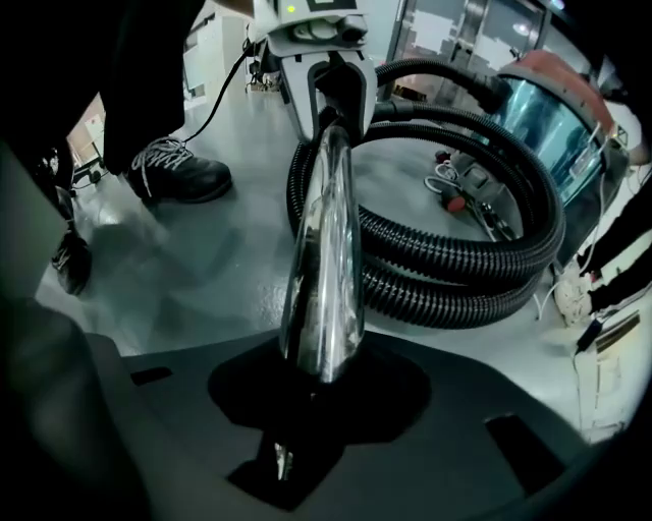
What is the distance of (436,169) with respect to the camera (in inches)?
14.26

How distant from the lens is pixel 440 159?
15.25 inches

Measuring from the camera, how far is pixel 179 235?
0.615 ft

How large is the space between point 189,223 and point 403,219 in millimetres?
351

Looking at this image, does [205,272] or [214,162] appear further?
[214,162]

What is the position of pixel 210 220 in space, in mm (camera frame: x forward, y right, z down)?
(206, -171, -54)

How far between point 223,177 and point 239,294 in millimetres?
199

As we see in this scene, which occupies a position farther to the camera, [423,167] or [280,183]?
[423,167]

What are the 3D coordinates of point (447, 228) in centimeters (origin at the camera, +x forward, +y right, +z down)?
(24.1, 23.9, -5.0)

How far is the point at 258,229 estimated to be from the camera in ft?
0.666

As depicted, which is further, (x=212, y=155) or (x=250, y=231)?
(x=212, y=155)

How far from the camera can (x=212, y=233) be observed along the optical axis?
194 millimetres

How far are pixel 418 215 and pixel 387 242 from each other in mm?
176

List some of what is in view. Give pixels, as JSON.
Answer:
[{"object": "wand", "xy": [324, 255]}]

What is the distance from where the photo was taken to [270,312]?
14.8cm

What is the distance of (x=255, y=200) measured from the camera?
0.233 meters

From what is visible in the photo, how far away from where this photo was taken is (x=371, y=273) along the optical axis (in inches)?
5.54

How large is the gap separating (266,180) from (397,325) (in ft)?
1.009
